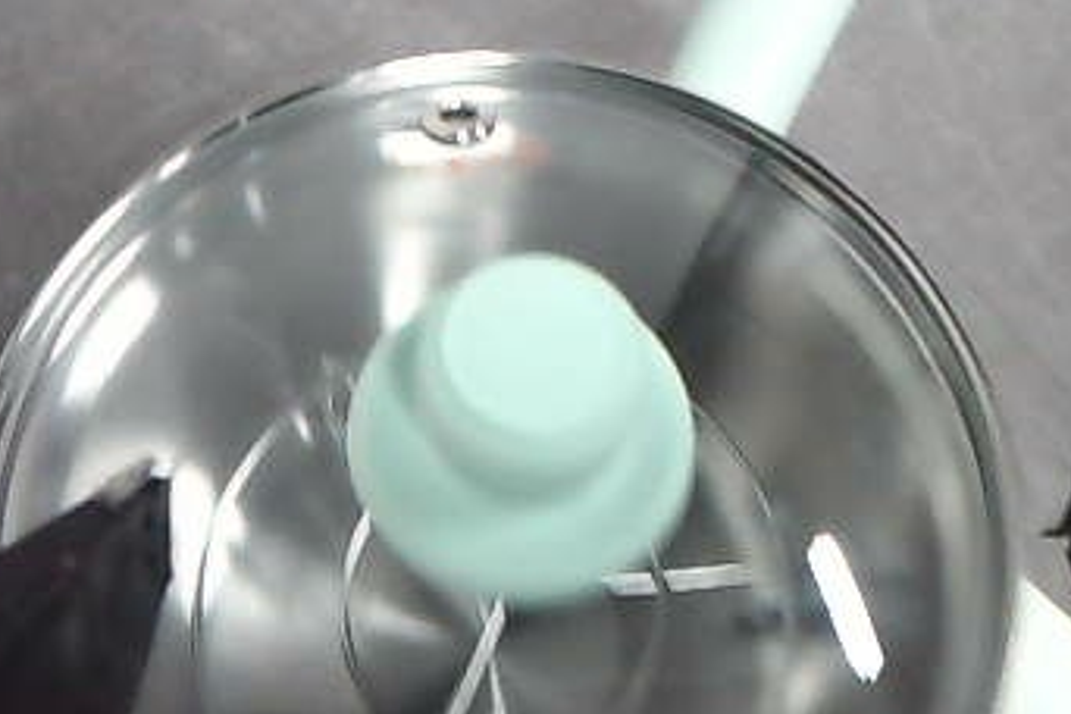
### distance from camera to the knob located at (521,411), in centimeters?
18.5 cm

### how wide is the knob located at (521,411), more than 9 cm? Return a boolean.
false

